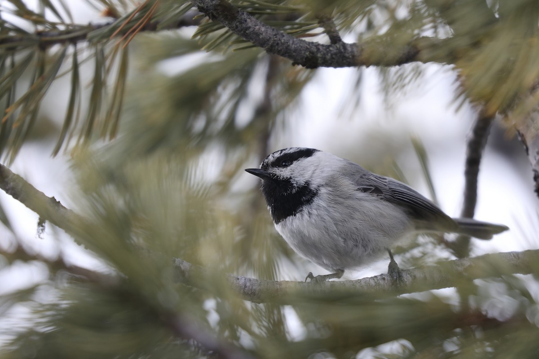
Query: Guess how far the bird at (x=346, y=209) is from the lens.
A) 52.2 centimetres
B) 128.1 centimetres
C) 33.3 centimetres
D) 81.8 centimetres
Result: C
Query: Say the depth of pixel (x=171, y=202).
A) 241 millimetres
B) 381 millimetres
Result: A
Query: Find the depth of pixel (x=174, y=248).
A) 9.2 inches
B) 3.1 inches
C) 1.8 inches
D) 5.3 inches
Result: A
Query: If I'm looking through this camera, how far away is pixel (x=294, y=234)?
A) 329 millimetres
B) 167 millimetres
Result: A
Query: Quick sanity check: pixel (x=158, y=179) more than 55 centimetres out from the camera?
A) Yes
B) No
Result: B
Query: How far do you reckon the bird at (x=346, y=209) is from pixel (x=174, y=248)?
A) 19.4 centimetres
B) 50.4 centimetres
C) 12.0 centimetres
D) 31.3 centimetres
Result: C
